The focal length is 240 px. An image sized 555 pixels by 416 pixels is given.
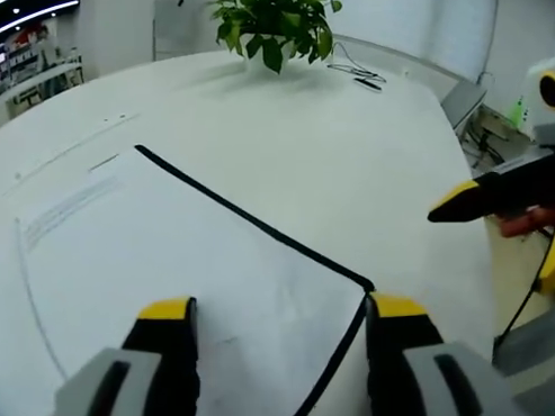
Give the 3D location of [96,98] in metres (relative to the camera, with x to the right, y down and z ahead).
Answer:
(-0.478, -0.274, 0.435)

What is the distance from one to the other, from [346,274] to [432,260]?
0.10m

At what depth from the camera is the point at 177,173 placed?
0.783 ft

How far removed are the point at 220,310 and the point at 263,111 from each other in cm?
34.7

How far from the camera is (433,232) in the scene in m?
0.21

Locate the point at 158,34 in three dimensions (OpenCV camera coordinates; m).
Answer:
(-1.722, -2.419, 2.372)

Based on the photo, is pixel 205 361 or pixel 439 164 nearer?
pixel 205 361

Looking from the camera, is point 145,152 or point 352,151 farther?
point 352,151

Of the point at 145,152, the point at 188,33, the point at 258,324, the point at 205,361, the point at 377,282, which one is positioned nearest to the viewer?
the point at 205,361

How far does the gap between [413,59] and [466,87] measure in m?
1.32

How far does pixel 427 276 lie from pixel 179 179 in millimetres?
257

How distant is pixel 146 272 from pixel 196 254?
0.04m

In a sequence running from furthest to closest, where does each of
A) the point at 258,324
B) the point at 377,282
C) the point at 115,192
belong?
the point at 115,192 → the point at 377,282 → the point at 258,324

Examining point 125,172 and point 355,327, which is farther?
point 125,172

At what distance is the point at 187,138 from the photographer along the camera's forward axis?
29.7 cm

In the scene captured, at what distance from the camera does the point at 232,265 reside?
6.23 inches

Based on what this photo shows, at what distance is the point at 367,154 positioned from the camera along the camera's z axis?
31.8 centimetres

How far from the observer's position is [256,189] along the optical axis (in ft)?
0.77

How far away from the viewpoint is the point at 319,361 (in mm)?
115

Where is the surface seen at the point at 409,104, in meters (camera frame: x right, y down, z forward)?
(0.430, -0.331, 0.632)

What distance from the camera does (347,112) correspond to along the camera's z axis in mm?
444

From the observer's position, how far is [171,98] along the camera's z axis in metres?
0.42

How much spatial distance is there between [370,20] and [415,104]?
5.081 ft
